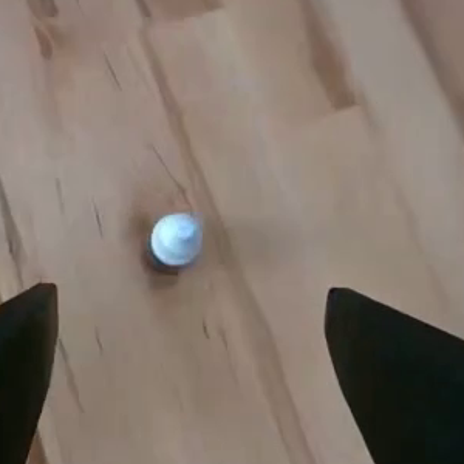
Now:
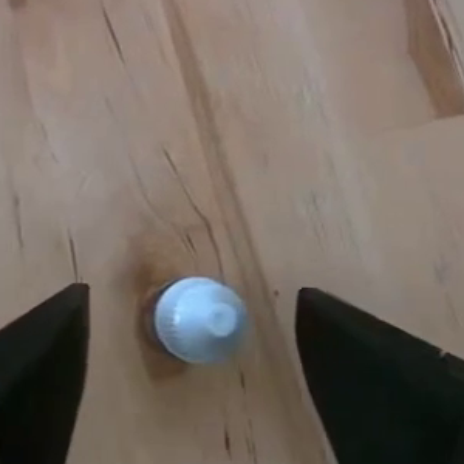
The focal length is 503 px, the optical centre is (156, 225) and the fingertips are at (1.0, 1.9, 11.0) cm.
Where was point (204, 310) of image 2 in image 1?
[175, 228]
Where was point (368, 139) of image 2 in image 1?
[288, 129]
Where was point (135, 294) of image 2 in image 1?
[138, 239]
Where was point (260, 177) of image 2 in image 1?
[216, 159]
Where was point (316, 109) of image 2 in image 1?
[252, 111]
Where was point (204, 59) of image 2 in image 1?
[174, 83]
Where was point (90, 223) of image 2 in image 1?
[106, 195]
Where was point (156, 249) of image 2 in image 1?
[150, 209]
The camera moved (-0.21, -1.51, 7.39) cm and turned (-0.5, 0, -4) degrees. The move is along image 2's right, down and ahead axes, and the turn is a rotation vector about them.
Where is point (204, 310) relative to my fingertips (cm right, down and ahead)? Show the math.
Match in image 1: (175, 228)
Lens distortion: small
Corrected for the turn = (175, 228) rotated by (0.5, 0, 4) degrees = (175, 225)
Parallax in y = 225 - 310 = -85 px
Pixels from centre = 225 - 225 = 0 px
Depth = (focal length * move down - pixels from centre * move ahead) / parallax = (503 * (-1.51) - 0 * 7.39) / (-85) = (-759.53 - 0) / (-85) = -759.53 / (-85) = 8.9 cm
Right of the camera = (x - centre x) * depth / focal length = (204 - 156) * 8.9 / 503 = 0.8 cm
Down from the camera = (y - centre y) * depth / focal length = (310 - 225) * 8.9 / 503 = 1.5 cm
From the fingertips = (right, down, depth) - fingertips = (0.8, 1.5, 8.9) - (1.0, 1.9, 11.0) = (-0.2, -0.4, -2.1) cm
Between the fingers? maybe
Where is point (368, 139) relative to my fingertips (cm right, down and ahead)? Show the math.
Match in image 1: (288, 129)
Lens distortion: small
Corrected for the turn = (288, 129) rotated by (0.5, 0, 4) degrees = (295, 134)
Parallax in x = 295 - 368 = -73 px
Pixels from centre = 295 - 156 = 139 px
Depth = (focal length * move right - pixels from centre * move ahead) / parallax = (503 * (-0.21) - 139 * 7.39) / (-73) = (-105.63 - 1027.21) / (-73) = -1132.84 / (-73) = 15.5 cm
Right of the camera = (x - centre x) * depth / focal length = (368 - 156) * 15.5 / 503 = 6.5 cm
Down from the camera = (y - centre y) * depth / focal length = (139 - 225) * 15.5 / 503 = -2.7 cm
From the fingertips = (right, down, depth) - fingertips = (6.5, -2.7, 15.5) - (1.0, 1.9, 11.0) = (5.5, -4.6, 4.5) cm
Between the fingers? no
